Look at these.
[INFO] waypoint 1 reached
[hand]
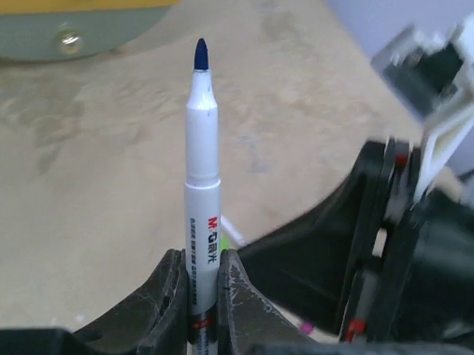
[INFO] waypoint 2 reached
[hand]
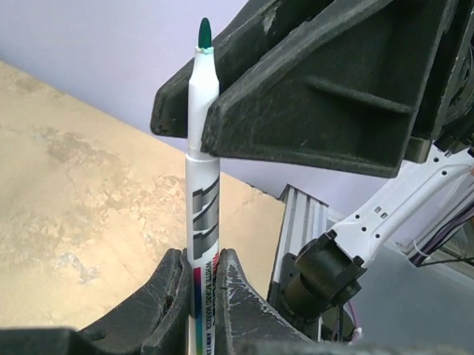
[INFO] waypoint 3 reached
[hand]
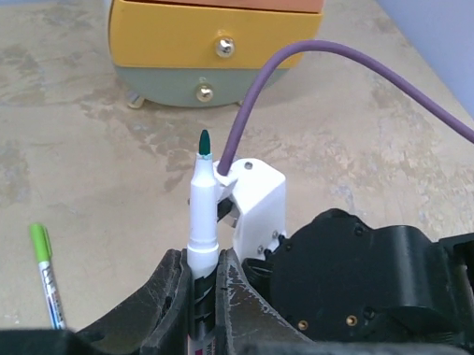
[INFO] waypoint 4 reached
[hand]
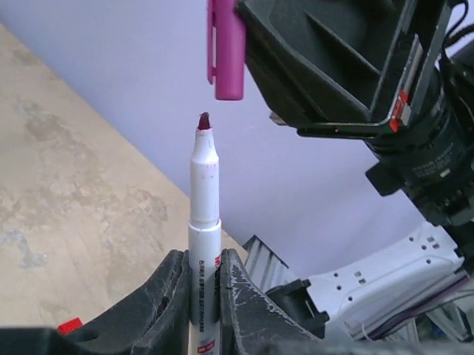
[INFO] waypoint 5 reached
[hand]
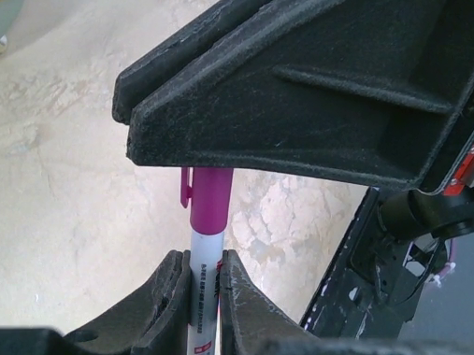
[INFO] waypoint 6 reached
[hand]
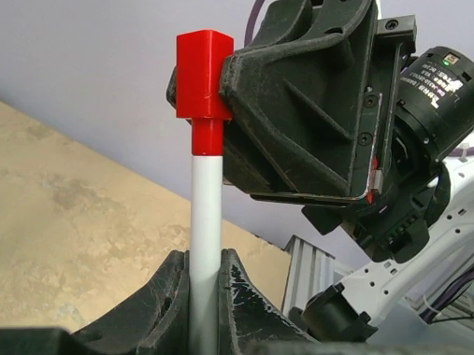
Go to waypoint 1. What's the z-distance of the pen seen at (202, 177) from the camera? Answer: 10.2 cm
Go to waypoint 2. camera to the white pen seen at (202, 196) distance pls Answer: 11.4 cm
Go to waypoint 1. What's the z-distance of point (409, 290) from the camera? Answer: 18.9 cm
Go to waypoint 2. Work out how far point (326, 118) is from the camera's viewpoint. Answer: 12.9 cm
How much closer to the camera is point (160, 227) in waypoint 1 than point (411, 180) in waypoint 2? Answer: 8.8 cm
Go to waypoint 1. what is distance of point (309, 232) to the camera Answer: 21.0 cm
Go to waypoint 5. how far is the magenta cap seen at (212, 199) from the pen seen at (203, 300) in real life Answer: 3.4 cm
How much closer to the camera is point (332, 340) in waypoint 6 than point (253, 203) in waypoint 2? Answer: 28.6 cm
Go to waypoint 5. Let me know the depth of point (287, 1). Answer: 8.8 cm
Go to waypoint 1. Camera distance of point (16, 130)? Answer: 38.3 cm
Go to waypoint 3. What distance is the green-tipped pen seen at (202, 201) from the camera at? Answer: 11.8 cm
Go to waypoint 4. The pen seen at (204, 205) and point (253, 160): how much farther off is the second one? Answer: 65.7 cm
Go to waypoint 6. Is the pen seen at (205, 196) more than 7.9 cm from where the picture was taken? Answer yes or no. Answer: Yes
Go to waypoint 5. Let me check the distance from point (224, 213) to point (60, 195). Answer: 34.1 cm
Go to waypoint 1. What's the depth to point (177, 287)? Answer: 10.1 cm
